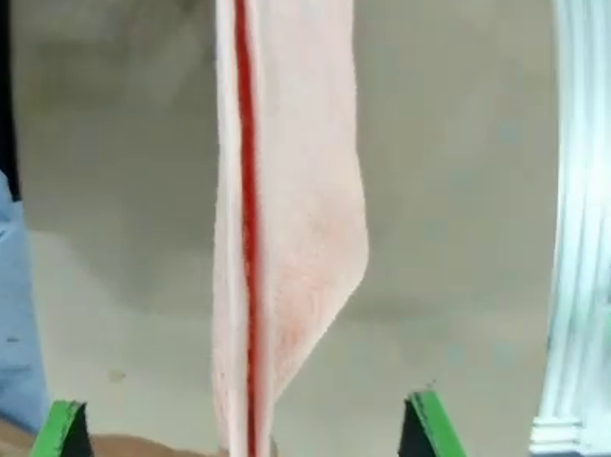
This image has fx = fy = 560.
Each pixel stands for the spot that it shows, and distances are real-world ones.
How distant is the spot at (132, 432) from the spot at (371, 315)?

Best guess: 327 mm.

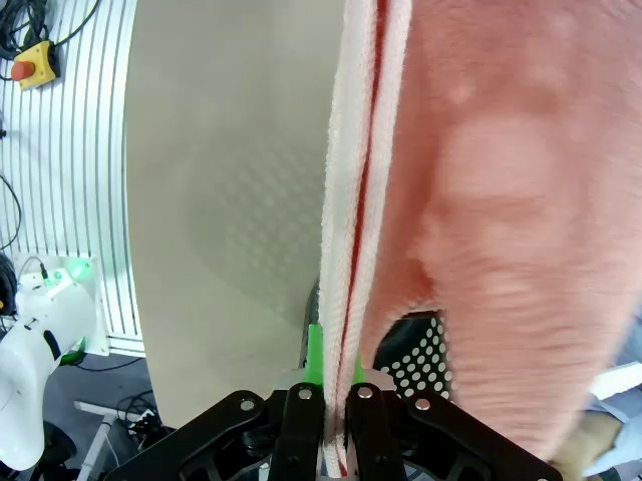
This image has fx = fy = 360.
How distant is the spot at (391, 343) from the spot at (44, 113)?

Best guess: 812 mm.

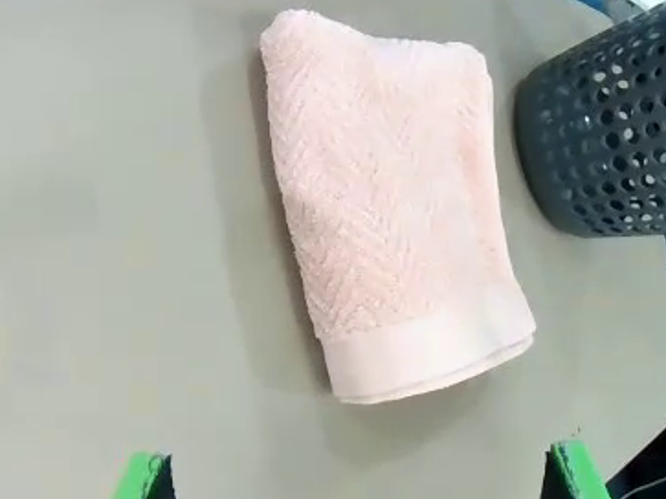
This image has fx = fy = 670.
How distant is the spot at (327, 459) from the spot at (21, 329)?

Best guess: 216 mm.

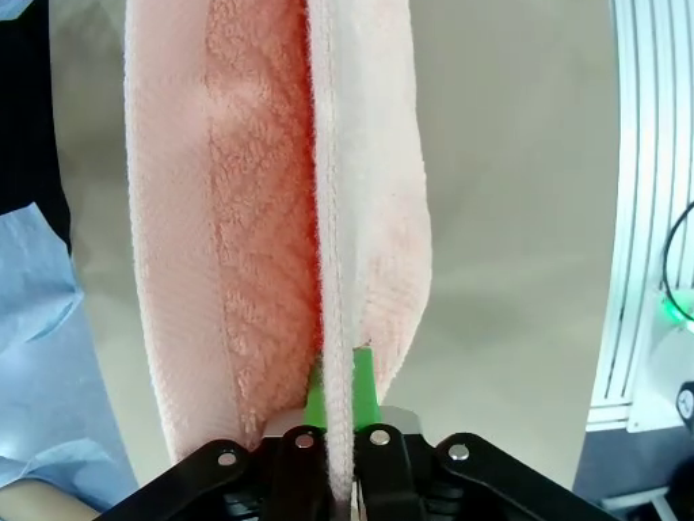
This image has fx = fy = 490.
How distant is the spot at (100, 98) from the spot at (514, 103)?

Best guess: 425 mm.

